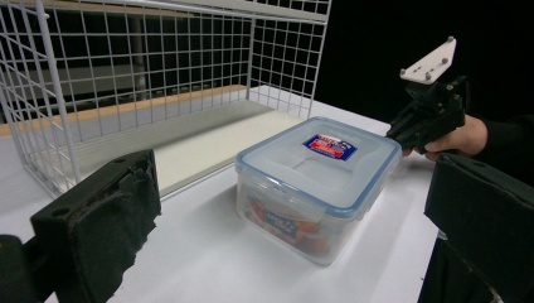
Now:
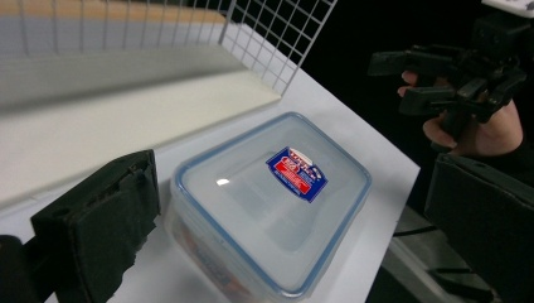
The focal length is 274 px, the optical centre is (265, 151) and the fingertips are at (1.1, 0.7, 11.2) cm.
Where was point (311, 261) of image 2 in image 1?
[357, 192]
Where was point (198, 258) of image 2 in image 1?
[268, 223]
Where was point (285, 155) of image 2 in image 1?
[316, 138]
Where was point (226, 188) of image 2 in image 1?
[276, 160]
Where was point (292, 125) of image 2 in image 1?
[318, 123]
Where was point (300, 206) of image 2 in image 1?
[338, 164]
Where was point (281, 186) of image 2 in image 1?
[319, 154]
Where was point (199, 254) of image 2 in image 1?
[269, 218]
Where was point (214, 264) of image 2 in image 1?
[282, 218]
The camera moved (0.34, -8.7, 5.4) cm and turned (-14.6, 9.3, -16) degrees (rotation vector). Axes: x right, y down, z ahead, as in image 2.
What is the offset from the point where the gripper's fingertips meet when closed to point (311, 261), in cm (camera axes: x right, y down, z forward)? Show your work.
In image 1: (357, 192)
Lens distortion: small
With the camera's turn undone = (357, 192) rotated by (14.6, -9.3, 16) degrees = (305, 139)
Disparity in y = 139 - 261 = -122 px
Pixels from centre = 139 - 151 = -12 px
Depth = (focal length * move down - pixels from centre * move ahead) / disparity = (274 * (-8.7) - (-12) * 5.4) / (-122) = (-2383.8 - (-64.8)) / (-122) = -2319 / (-122) = 19.0 cm
Right of the camera = (x - centre x) * depth / focal length = (311 - 265) * 19.0 / 274 = 3.2 cm
Down from the camera = (y - centre y) * depth / focal length = (261 - 151) * 19.0 / 274 = 7.6 cm
Offset = (right, down, depth) - fingertips = (3.2, 7.6, 19.0) - (1.1, 0.7, 11.2) = (2.1, 6.9, 7.8) cm
Is that point where the fingertips would close? no
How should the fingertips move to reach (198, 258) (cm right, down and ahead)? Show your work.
In image 1: (268, 223)
Lens distortion: small
With the camera's turn undone = (268, 223) rotated by (14.6, -9.3, 16) degrees = (214, 145)
Disparity in y = 145 - 258 = -113 px
Pixels from centre = 145 - 151 = -6 px
Depth = (focal length * move down - pixels from centre * move ahead) / disparity = (274 * (-8.7) - (-6) * 5.4) / (-113) = (-2383.8 - (-32.4)) / (-113) = -2351.4 / (-113) = 20.8 cm
Right of the camera = (x - centre x) * depth / focal length = (198 - 265) * 20.8 / 274 = -5.1 cm
Down from the camera = (y - centre y) * depth / focal length = (258 - 151) * 20.8 / 274 = 8.1 cm
Offset = (right, down, depth) - fingertips = (-5.1, 8.1, 20.8) - (1.1, 0.7, 11.2) = (-6.2, 7.4, 9.6) cm
Is that point where the fingertips would close? no
